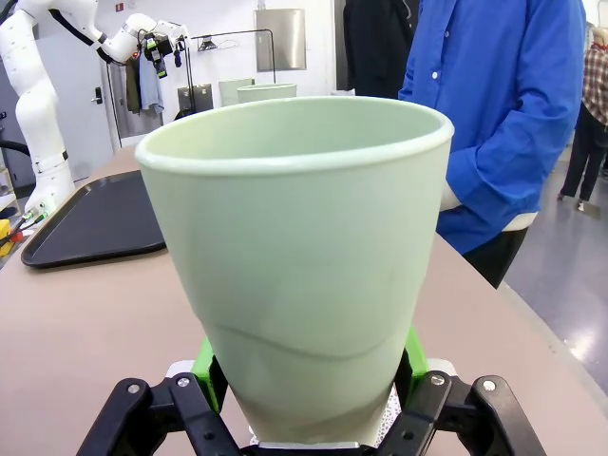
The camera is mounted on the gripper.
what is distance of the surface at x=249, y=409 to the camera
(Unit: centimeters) 10.8 centimeters.
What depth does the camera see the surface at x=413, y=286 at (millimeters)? 80 millimeters.
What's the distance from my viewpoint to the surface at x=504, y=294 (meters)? 1.675 meters.
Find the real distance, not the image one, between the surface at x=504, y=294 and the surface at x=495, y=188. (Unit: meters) 1.495 meters.
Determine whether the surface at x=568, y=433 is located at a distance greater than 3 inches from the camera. Yes.
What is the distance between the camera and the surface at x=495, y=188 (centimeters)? 47.3 centimeters.
